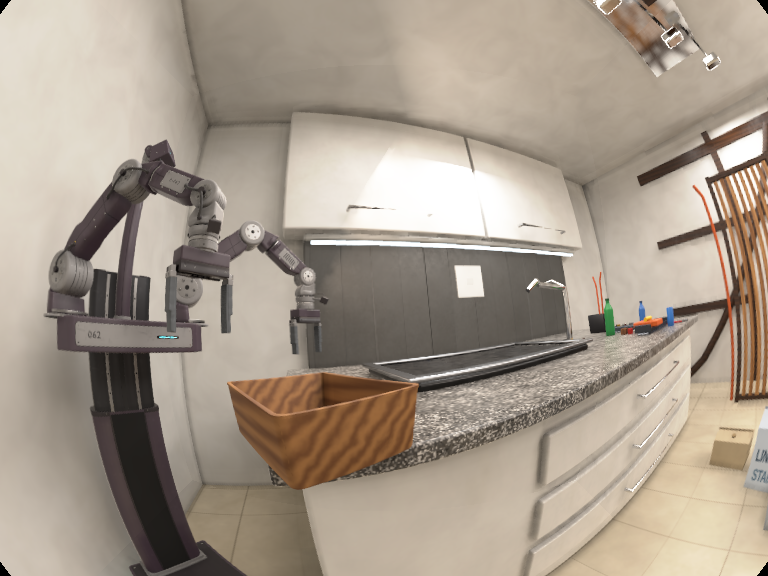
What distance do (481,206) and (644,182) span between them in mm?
2589

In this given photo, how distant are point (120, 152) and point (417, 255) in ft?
6.771

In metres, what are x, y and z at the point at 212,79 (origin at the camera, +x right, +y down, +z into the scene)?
(-1.294, -1.573, 1.457)

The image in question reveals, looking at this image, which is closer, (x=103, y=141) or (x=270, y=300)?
(x=103, y=141)

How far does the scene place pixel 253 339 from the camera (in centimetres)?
182.4

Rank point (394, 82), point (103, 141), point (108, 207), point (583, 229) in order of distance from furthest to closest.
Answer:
point (583, 229) > point (394, 82) > point (103, 141) > point (108, 207)

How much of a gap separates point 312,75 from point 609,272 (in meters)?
4.264

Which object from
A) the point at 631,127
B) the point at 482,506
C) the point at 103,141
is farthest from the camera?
the point at 631,127

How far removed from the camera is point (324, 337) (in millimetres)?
1877

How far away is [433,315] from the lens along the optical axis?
2155 mm

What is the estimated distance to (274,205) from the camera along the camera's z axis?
2028mm

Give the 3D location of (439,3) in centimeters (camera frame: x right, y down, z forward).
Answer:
(34.2, -175.6, 109.9)

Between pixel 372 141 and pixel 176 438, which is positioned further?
pixel 372 141

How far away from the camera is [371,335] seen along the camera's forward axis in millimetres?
1980

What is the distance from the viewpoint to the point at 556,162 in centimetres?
293.3

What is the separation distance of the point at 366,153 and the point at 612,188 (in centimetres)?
351.4

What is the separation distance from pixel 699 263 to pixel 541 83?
274.1 centimetres

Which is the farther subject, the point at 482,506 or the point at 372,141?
the point at 372,141

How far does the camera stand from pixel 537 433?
653mm

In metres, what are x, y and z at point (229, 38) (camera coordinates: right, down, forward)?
(-1.017, -1.642, 1.153)

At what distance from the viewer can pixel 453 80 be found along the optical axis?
1.806 metres

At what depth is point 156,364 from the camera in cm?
123.3

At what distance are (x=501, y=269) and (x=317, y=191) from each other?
1724 millimetres
